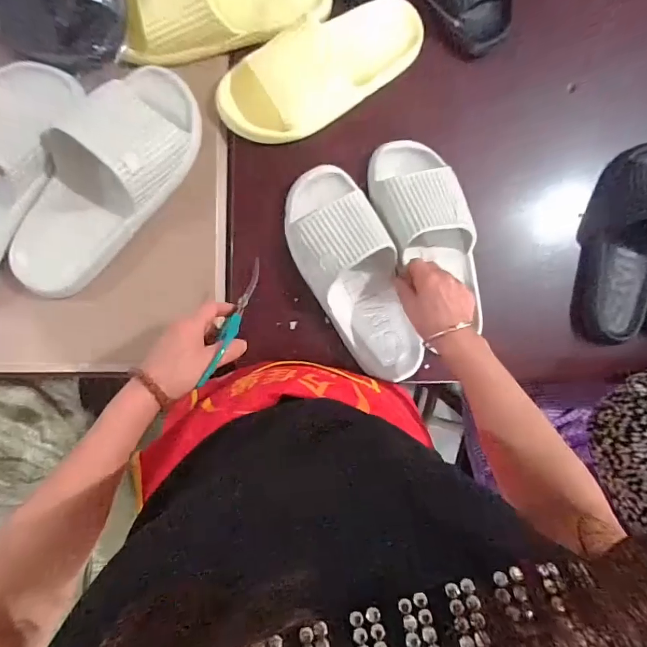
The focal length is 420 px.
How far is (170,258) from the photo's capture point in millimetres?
496

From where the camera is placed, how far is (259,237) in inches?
20.32

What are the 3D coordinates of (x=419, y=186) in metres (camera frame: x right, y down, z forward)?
(0.113, -0.161, 0.492)

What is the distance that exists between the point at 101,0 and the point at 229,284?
326 millimetres

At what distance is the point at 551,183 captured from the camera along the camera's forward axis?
3.431 ft

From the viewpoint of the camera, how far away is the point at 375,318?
522mm

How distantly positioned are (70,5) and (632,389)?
2.582 feet

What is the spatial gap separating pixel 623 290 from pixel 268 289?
1.561 ft

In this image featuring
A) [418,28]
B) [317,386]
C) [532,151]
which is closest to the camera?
[317,386]

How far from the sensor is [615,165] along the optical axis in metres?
0.572

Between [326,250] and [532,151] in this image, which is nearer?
[326,250]

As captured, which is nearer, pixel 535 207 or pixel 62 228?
pixel 62 228

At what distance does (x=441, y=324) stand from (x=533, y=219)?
842 millimetres

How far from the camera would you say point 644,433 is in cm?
48.9

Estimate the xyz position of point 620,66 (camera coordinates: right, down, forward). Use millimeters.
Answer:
(597, -518, 839)

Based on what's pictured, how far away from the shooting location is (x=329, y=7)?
51.5 cm

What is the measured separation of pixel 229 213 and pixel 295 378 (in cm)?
25.7

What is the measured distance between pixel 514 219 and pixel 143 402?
3.658 feet

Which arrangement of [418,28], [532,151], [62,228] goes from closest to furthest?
[62,228]
[418,28]
[532,151]

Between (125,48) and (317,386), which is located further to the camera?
(125,48)

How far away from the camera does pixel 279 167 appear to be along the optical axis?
1.681 feet

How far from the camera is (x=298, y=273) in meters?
0.525

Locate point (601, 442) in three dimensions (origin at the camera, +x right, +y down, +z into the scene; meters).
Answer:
(0.346, 0.148, 0.519)
